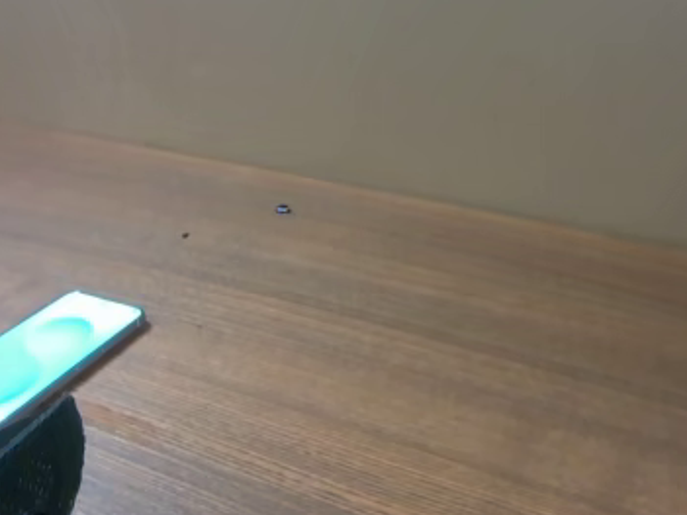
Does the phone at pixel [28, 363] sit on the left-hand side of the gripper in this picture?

yes

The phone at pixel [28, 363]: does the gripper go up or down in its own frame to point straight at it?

down

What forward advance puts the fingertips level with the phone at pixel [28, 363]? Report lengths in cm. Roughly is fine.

23 cm

